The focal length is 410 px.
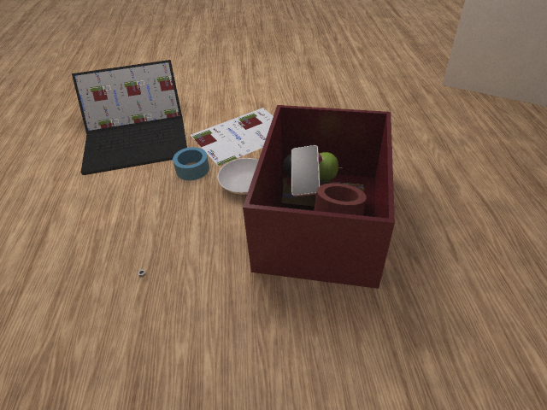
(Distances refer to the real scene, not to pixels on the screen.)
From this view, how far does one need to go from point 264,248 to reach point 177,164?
0.462 m

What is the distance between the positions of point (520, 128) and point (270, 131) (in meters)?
0.902

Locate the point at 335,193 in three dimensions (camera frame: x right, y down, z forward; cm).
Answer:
(14.3, -2.7, 94.3)

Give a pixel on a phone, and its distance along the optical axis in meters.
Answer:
(305, 171), 0.993 meters

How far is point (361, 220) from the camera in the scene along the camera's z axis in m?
0.792

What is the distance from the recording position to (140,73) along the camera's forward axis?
141.8cm

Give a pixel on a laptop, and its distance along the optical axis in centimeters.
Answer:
(129, 116), 143.2 centimeters

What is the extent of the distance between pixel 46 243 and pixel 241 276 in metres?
0.536

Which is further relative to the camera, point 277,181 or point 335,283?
point 277,181

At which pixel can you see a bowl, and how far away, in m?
[238,175], 1.234 m

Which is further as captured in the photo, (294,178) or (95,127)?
(95,127)

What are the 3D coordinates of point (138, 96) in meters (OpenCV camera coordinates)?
(-0.472, -0.382, 1.428)

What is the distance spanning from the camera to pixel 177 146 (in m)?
1.342

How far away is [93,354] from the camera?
2.776ft

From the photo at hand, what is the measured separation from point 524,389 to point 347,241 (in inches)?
16.69

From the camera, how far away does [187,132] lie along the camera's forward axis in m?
1.418

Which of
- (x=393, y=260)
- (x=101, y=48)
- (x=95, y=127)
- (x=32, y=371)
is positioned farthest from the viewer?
(x=101, y=48)

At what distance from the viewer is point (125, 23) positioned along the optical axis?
2.188 meters

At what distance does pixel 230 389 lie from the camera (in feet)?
2.572

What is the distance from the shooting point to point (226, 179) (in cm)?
120.7
